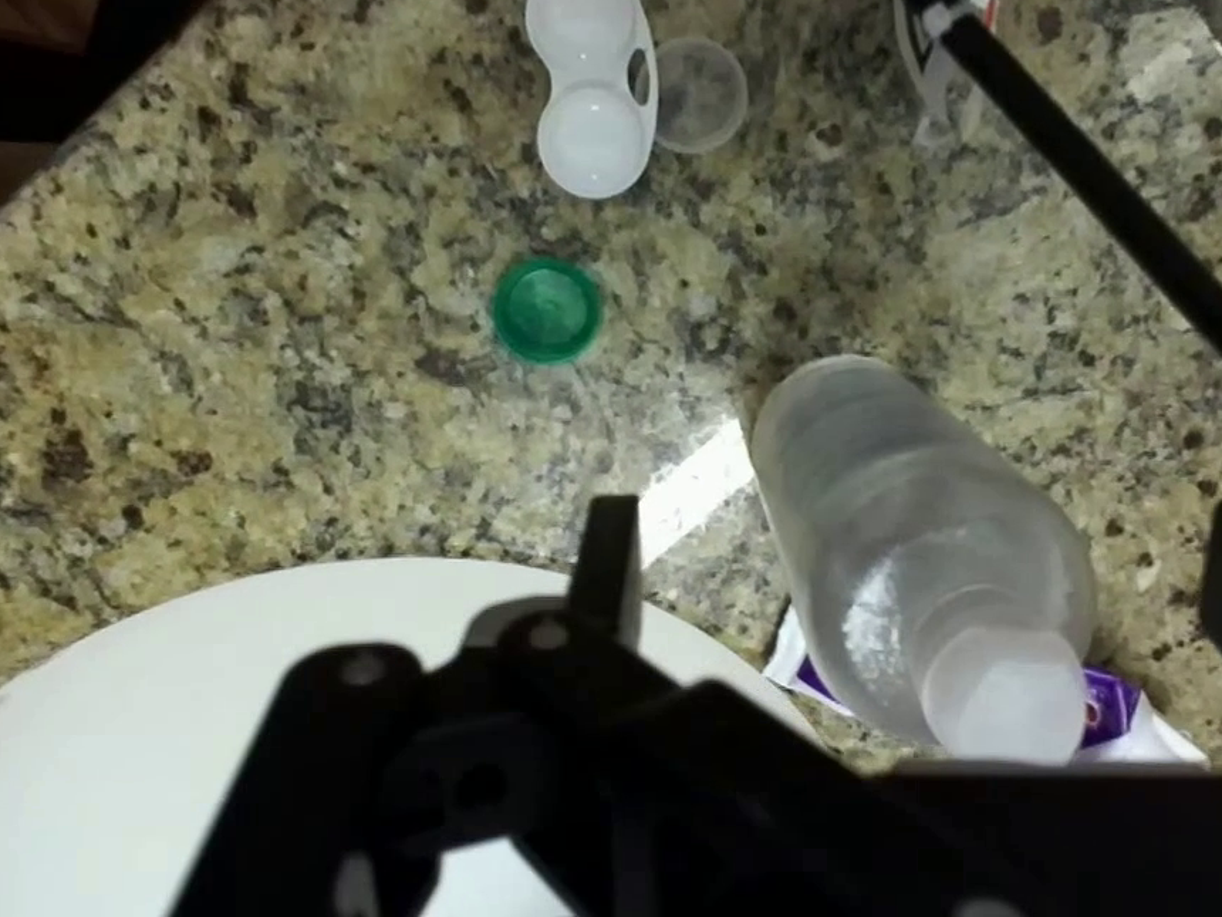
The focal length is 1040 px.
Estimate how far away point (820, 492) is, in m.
0.211
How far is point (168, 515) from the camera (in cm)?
31.2
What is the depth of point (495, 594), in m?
0.322
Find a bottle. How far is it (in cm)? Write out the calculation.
Pixel: (935, 552)
Edge pixels: (828, 685), (1011, 464)
Size in the image = √((1011 - 828)² + (685 - 464)²) = 287 px
Actual size ≈ 5.5 cm
Depth = focal length × actual size / size in the image = 1040 × 5.5 / 287 = 19.9 cm
